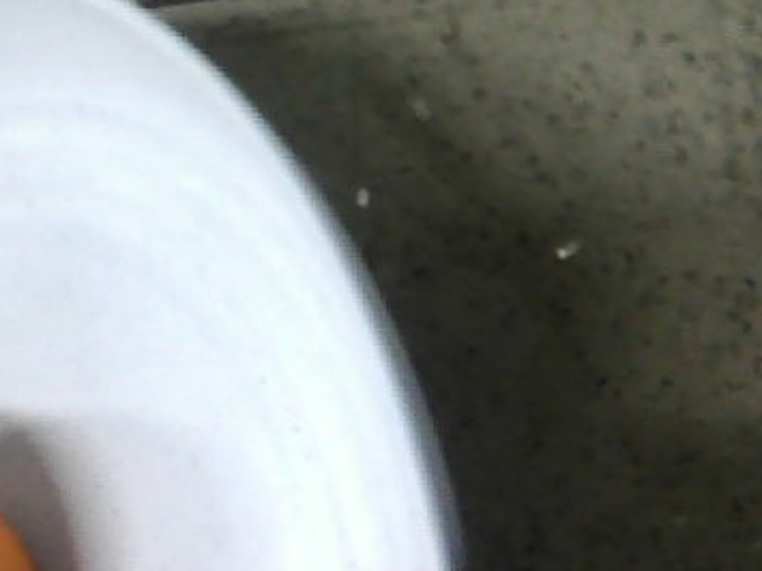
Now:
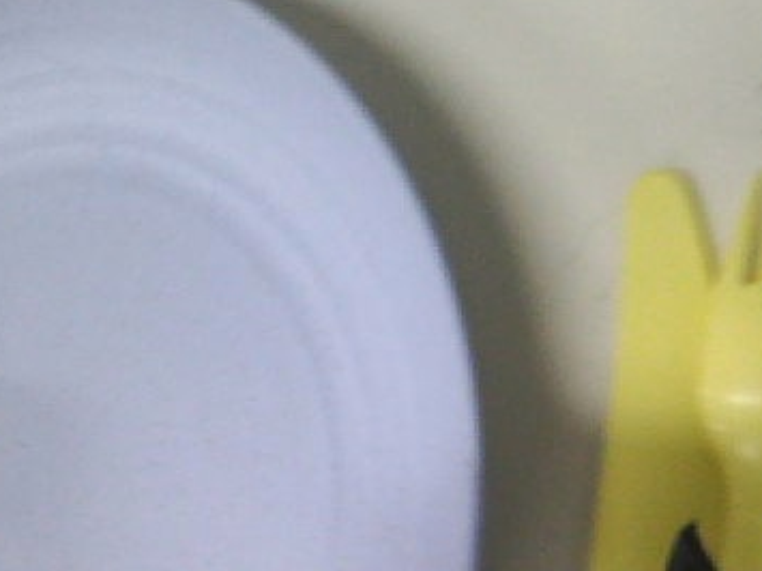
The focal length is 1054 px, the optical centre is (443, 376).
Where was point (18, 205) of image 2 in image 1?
out of view
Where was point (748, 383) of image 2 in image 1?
out of view
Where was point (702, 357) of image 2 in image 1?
out of view
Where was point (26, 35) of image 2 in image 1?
out of view
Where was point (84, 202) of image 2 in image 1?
out of view
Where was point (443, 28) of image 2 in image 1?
out of view
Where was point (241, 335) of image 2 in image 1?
out of view
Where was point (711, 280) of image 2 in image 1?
out of view
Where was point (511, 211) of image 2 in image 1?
out of view
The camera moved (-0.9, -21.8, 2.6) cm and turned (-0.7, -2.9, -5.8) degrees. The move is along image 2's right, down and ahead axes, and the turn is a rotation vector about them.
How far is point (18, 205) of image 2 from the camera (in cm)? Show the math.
Match in image 1: out of view, so can't triangulate
Depth ≈ 24.2 cm
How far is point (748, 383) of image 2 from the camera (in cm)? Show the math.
Match in image 1: out of view, so can't triangulate
Depth ≈ 17.7 cm
